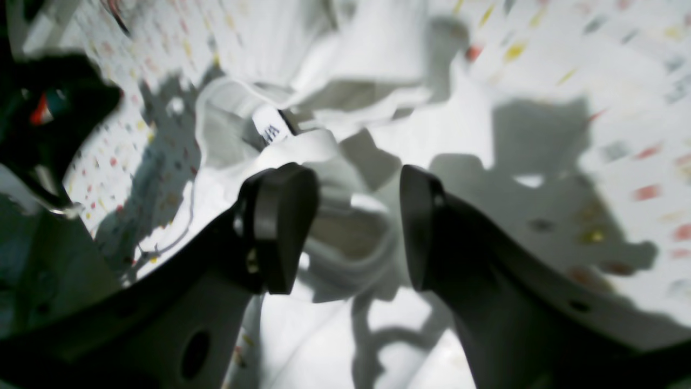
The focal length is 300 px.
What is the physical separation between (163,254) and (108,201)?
10.6cm

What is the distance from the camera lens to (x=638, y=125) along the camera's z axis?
0.575 ft

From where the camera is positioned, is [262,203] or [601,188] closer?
[262,203]

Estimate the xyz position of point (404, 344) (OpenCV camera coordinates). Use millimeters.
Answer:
(42, 107, 212)

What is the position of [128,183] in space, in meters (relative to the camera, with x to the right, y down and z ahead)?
(-0.246, -0.013, 0.334)

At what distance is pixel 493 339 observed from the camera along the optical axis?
2.59 inches

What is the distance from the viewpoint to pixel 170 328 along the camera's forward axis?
0.187ft

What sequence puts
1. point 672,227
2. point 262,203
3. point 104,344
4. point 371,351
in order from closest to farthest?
point 104,344, point 262,203, point 672,227, point 371,351

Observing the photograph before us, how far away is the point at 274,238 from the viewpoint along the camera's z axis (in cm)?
8.1

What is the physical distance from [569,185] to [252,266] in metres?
0.196

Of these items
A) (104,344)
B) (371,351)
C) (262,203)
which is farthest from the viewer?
(371,351)

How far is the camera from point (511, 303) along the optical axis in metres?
0.059

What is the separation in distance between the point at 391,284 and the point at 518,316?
6.69 inches

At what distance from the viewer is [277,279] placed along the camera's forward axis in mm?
89

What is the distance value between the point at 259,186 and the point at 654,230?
212 mm

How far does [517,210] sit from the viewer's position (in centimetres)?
19.4

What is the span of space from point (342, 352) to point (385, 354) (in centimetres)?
3.4

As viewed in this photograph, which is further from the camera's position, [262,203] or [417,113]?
[417,113]

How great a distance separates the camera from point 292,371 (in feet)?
0.807

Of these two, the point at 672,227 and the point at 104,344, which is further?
the point at 672,227

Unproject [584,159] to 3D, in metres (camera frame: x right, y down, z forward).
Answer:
(0.149, -0.022, 0.183)

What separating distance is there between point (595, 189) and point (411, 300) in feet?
0.446

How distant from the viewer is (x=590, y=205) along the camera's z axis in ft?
0.584
